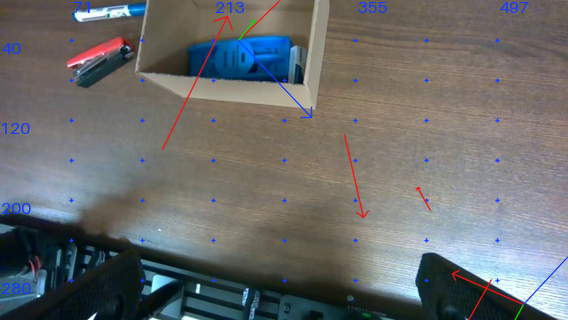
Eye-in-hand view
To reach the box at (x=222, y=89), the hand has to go left.
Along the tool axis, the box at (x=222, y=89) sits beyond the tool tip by 27.1 centimetres.
